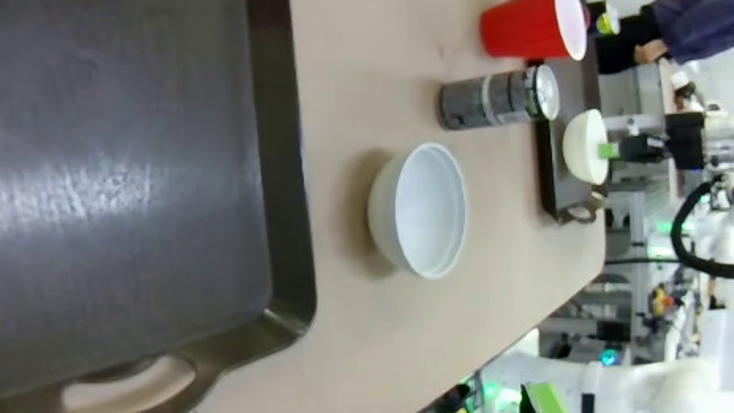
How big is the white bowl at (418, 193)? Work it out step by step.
Physical span ≈ 10.4 cm
Opposite edges: (416, 147), (416, 272)
Span in the image = 272 − 147 = 125 px
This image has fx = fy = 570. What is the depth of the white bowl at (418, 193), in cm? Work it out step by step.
Depth = focal length × physical span ÷ span in the image = 570 × 10.4 ÷ 125 = 47.4 cm
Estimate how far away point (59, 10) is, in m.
0.28
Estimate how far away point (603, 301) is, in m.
2.17
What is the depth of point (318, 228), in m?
0.44
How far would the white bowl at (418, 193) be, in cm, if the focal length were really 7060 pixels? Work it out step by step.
Depth = focal length × physical span ÷ span in the image = 7060 × 10.4 ÷ 125 = 587.4 cm
